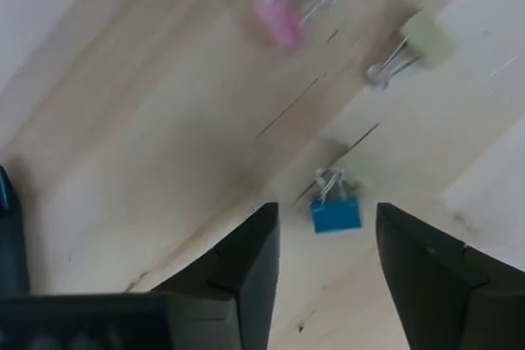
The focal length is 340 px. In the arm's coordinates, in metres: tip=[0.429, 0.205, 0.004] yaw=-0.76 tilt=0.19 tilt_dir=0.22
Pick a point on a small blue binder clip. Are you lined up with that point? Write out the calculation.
Small blue binder clip: pixel (335, 215)
Where the gripper would land: (335, 217)
Gap right in the picture ≈ -0.001 m
Gap up in the picture ≈ 0.001 m
Picture right, in the arm's axes = (cos(yaw), sin(yaw)) = (cos(-0.76), sin(-0.76)) = (0.725, -0.689)
Picture up, in the arm's axes = (-sin(yaw), cos(yaw)) = (0.689, 0.725)
Move = gap right × picture right + gap up × picture up = -0.001 × (0.725, -0.689) + 0.001 × (0.689, 0.725) = (0.000, 0.001) m
New position = tip + move = (0.429, 0.205) + (0.000, 0.001) = (0.429, 0.206) m
Length of the move = √(0.000² + 0.001²) = 0.001 m
Lined up (within 0.02 m)? 0.001 < 0.02, so yes
